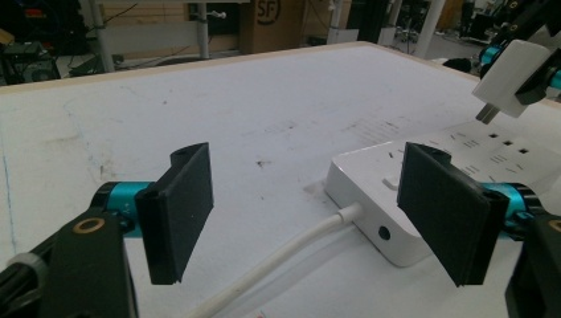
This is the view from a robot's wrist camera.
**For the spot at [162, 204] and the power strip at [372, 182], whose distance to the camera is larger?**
the power strip at [372, 182]

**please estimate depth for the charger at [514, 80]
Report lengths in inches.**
around 8.8 in

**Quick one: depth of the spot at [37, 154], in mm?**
around 235 mm

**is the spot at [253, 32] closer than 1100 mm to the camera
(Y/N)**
N

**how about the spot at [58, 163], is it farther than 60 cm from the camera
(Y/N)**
N

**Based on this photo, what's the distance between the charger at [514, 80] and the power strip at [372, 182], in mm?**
around 144 mm

